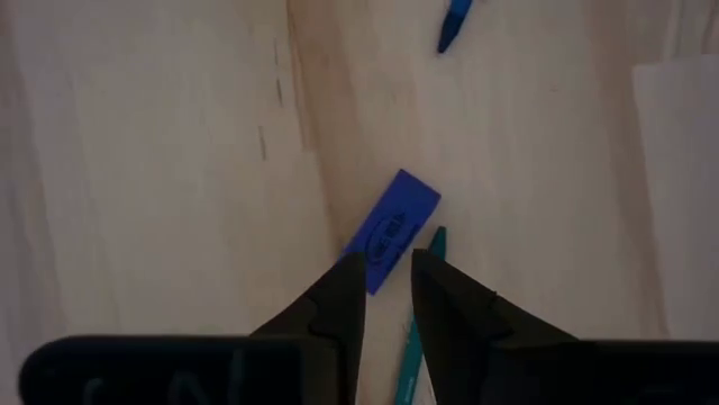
* **the green crayon at pixel 410,365 lateral offset from jaws (inches; use signs: + is right):** +0.4
* **gripper tip distance to the blue eraser at pixel 392,228 (inches):** 1.6
* **fingers to the green crayon at pixel 410,365 forward along the tool axis (inches):** 1.0
* **Vertical TCP aim correction toward the green crayon at pixel 410,365 (wrist cam):** down
